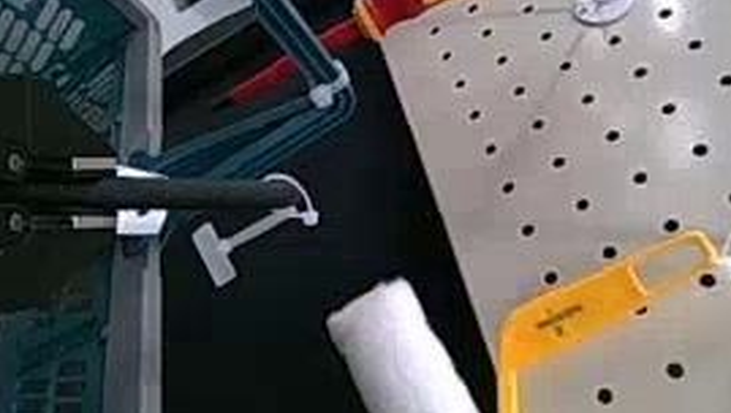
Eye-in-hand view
From the lens, the spot at pixel column 501, row 338 is about 25 centimeters away.
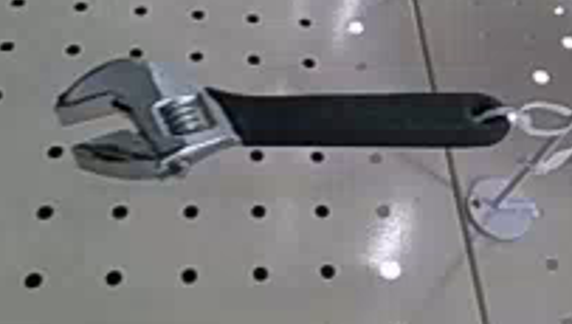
From the lens, the spot at pixel column 381, row 257 is about 27 centimeters away.
